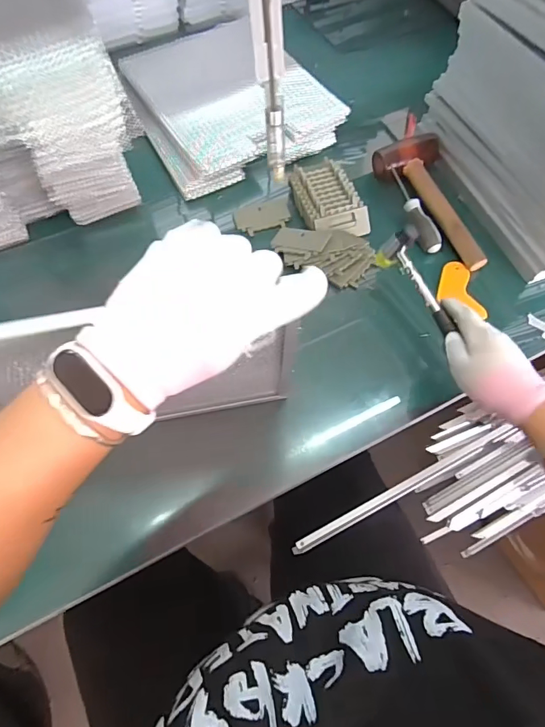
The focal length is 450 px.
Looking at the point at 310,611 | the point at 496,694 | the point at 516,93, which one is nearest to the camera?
the point at 496,694

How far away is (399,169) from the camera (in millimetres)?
709

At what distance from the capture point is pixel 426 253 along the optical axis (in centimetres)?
67.1

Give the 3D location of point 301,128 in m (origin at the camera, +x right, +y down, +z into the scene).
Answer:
(0.048, -0.382, 0.726)

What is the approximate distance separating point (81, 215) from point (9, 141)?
0.210 meters

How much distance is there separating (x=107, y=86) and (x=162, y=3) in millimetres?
564

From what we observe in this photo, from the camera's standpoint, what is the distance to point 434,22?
3.330 ft

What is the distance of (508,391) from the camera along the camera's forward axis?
1.497ft

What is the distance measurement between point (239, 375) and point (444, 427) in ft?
1.279

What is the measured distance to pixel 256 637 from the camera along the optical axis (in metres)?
0.307

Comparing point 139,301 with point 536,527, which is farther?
point 536,527

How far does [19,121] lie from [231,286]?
359mm

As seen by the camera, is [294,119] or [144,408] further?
[294,119]

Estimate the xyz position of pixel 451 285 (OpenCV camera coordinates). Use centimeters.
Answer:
(25.8, -11.3, 64.4)

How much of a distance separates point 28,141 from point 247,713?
0.539 meters

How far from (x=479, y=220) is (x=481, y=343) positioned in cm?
32.4

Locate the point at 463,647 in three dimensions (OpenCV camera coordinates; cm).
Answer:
(11.3, 16.8, 26.4)

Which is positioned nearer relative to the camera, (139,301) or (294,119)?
(139,301)

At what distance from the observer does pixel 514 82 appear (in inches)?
21.74

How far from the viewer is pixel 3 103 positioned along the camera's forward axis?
46.9 centimetres

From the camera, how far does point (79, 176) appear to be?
0.618m

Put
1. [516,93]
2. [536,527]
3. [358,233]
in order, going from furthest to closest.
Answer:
[536,527], [358,233], [516,93]

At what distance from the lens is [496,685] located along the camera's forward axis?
246 millimetres
